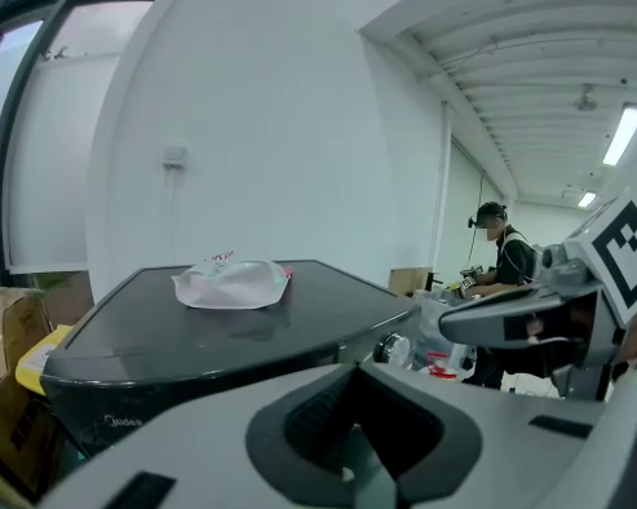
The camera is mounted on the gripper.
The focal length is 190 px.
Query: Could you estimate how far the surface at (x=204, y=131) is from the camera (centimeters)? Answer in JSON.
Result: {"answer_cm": 71.7}
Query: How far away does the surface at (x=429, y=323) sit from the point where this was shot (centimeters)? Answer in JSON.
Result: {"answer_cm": 131.2}
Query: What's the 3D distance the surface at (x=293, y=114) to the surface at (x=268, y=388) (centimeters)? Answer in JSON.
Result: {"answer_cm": 110.0}
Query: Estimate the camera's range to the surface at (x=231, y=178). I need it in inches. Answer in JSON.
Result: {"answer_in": 31.9}
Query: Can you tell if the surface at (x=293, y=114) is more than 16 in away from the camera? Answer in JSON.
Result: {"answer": true}
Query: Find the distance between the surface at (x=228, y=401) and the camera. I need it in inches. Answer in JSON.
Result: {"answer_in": 2.7}
